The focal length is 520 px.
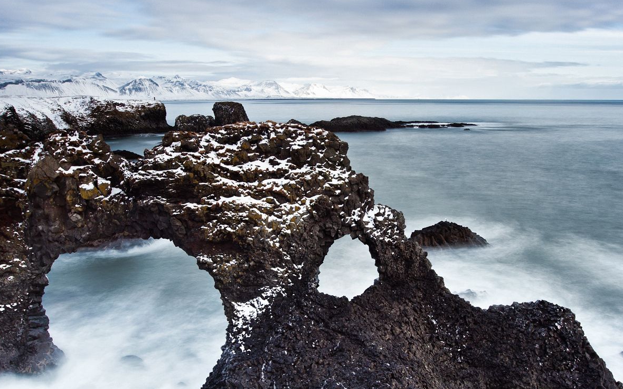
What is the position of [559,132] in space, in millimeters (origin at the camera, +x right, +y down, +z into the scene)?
(30029, -7496, 69192)

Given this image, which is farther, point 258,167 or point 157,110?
point 157,110

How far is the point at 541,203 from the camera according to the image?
2720 centimetres

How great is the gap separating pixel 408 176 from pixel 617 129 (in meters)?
54.3

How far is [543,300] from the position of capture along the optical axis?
1037 centimetres

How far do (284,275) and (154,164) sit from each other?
10.2 ft

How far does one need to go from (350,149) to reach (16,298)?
116 feet

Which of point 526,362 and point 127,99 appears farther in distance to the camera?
point 127,99

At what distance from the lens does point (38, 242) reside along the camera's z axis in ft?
30.0

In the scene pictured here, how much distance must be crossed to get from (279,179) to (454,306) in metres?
4.02

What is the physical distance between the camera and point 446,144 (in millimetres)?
50964

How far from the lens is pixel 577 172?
121 feet

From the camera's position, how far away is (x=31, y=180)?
868 cm

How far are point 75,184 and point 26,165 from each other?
1246 mm

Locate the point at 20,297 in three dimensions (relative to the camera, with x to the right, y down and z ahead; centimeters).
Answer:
(-552, 194, 912)

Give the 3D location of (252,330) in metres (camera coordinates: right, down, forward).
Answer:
(-1.04, 2.36, 8.84)

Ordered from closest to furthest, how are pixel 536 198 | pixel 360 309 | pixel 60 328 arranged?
pixel 360 309
pixel 60 328
pixel 536 198

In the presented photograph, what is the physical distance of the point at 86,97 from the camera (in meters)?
32.6

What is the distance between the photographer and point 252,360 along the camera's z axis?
27.7ft

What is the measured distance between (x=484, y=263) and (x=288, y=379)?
36.7 feet

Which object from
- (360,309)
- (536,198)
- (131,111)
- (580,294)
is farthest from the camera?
(131,111)

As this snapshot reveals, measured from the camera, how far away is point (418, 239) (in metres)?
18.5
